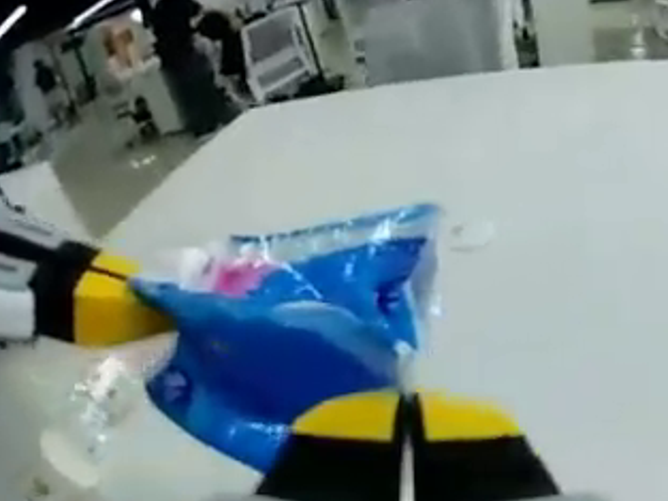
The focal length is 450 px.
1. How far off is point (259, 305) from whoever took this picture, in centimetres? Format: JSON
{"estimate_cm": 15.6}
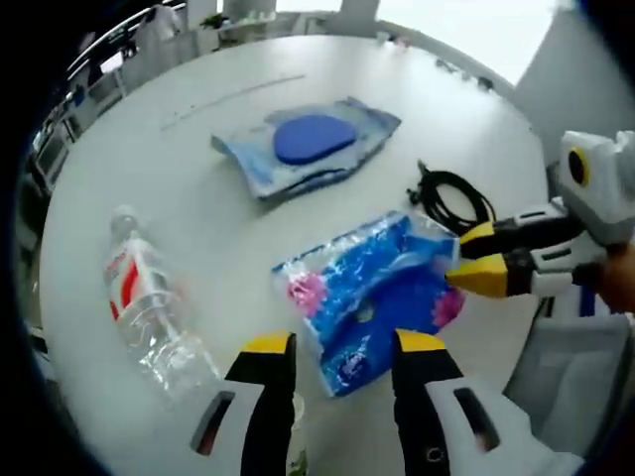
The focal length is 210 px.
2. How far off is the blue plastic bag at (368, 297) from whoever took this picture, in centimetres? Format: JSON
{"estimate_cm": 14.3}
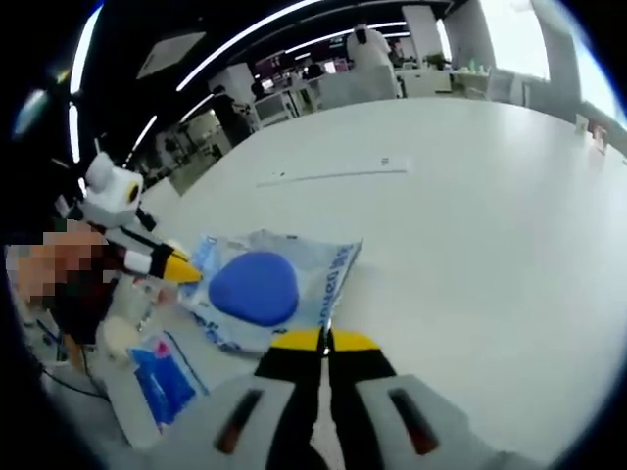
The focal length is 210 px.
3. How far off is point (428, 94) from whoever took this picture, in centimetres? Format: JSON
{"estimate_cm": 191.2}
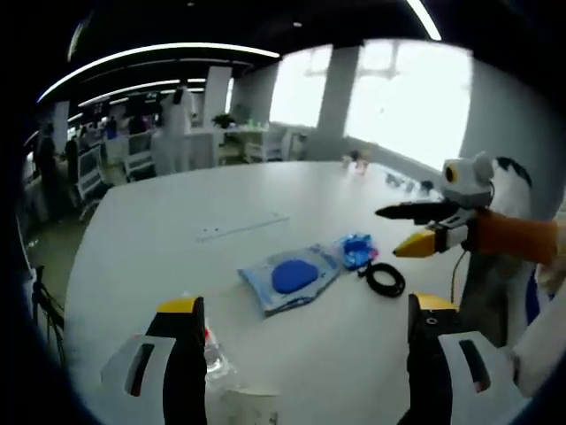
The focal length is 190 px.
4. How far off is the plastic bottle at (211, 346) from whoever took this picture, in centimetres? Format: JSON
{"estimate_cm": 18.6}
